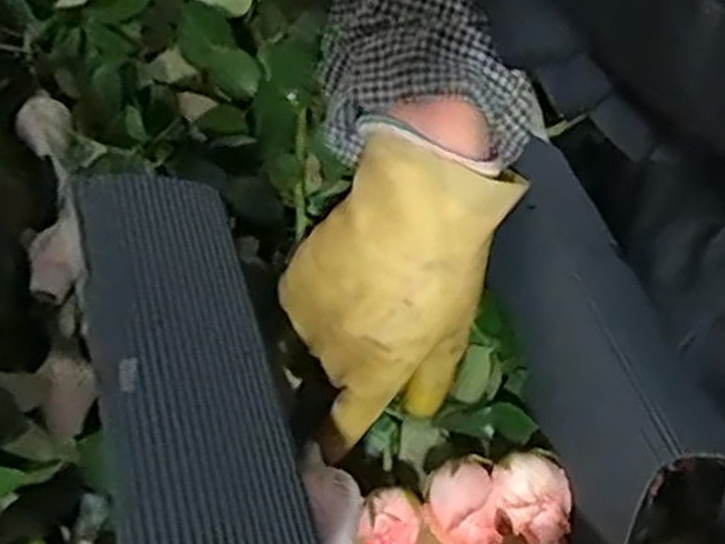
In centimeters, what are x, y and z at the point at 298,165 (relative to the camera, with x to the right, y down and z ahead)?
(-4.3, -7.5, 59.9)

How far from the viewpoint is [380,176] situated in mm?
373

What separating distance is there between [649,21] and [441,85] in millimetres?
139

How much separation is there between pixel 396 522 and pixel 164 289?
0.17m

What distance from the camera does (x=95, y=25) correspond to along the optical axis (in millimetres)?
634

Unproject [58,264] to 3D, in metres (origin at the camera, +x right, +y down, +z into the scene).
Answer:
(-0.173, -0.003, 0.505)

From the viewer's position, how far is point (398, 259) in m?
0.37

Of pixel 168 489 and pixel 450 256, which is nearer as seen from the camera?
pixel 168 489

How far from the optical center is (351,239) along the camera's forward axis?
1.230ft

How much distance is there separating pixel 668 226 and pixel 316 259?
171 mm

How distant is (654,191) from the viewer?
1.316 feet

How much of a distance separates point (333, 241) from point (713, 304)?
17.9 centimetres

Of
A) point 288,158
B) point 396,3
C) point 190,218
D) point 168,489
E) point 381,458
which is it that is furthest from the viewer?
point 288,158

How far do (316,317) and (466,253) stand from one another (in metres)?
0.08

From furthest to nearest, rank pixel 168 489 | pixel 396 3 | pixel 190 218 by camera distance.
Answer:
pixel 190 218
pixel 396 3
pixel 168 489

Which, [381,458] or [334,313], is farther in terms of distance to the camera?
[381,458]

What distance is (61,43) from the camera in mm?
631

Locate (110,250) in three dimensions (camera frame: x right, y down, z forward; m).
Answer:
(-0.107, -0.008, 0.376)

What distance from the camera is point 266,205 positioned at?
560 millimetres

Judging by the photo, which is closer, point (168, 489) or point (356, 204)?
point (168, 489)

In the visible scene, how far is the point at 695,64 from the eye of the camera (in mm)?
208

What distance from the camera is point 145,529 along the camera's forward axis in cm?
27.9

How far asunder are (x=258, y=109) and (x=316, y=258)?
0.26 meters
